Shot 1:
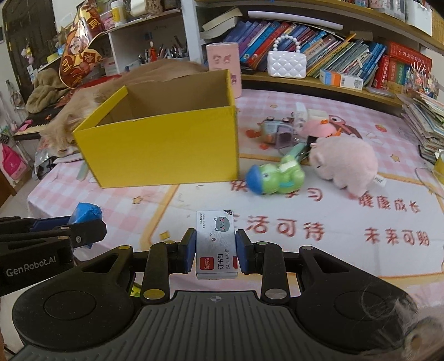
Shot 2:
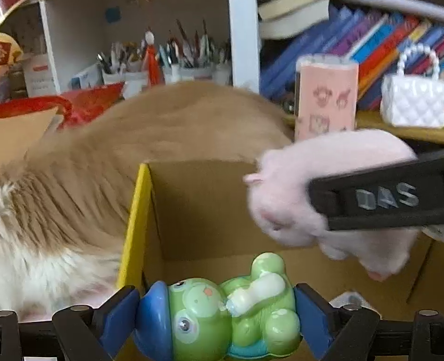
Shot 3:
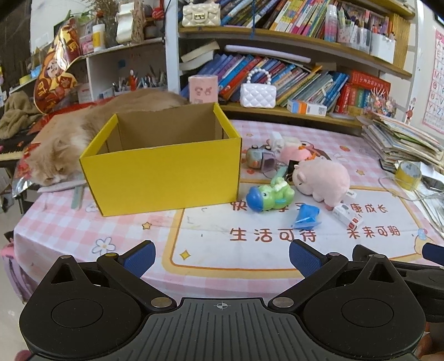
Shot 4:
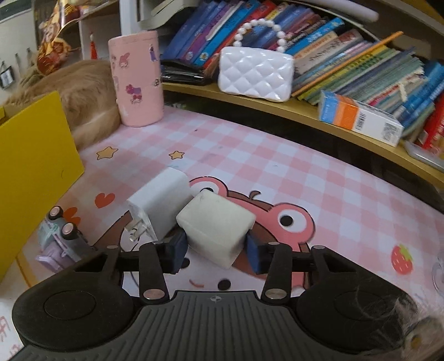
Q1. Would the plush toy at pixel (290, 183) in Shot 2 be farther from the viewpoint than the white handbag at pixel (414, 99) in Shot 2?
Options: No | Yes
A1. No

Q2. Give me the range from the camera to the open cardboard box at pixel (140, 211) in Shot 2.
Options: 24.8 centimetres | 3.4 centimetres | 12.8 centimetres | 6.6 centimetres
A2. 24.8 centimetres

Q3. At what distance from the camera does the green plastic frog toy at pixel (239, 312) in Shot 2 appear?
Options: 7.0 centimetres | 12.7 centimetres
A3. 12.7 centimetres

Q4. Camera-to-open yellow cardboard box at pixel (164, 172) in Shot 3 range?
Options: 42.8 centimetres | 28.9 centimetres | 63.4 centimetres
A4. 28.9 centimetres

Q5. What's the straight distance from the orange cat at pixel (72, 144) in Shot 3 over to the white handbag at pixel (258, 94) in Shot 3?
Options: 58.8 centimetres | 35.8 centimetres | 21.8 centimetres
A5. 58.8 centimetres

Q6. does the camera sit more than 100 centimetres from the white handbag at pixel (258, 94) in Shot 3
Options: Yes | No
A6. No

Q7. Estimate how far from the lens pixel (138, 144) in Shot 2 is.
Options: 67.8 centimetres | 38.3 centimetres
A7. 38.3 centimetres

